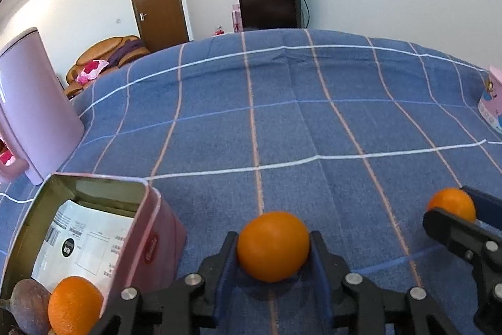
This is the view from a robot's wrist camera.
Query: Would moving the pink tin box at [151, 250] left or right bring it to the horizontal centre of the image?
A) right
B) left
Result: A)
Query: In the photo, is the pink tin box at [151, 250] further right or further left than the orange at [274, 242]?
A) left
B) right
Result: A)
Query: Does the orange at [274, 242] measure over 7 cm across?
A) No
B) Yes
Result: A)
